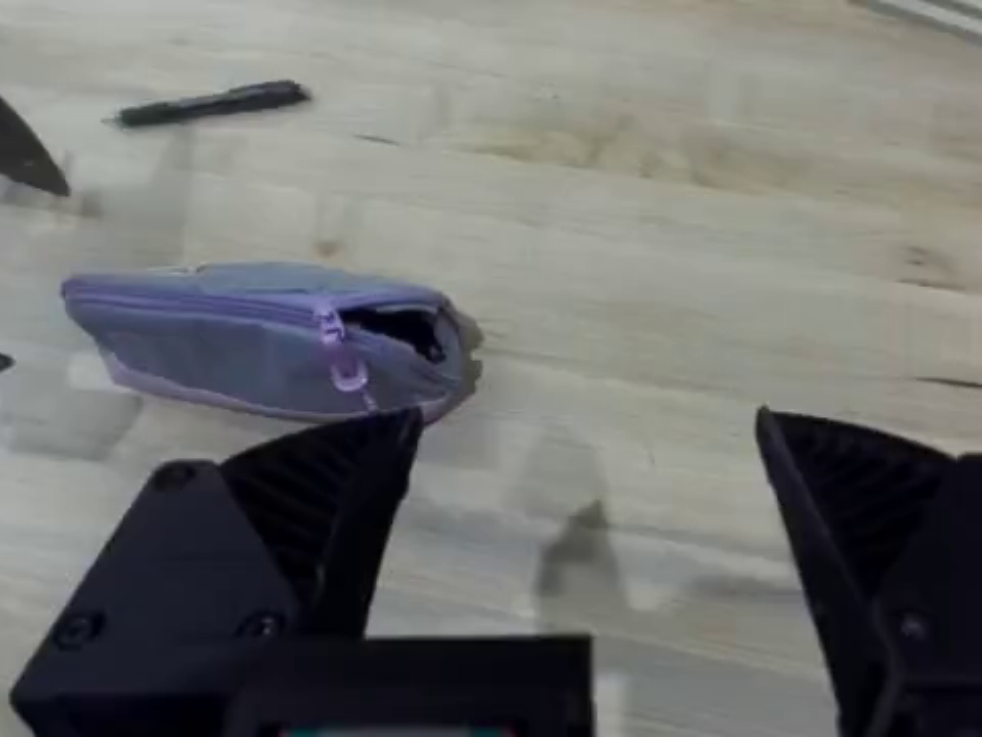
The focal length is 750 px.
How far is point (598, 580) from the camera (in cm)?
42.7
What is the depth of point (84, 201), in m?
0.513
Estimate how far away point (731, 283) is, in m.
0.471
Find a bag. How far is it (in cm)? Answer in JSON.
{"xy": [269, 338], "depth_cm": 38.4}
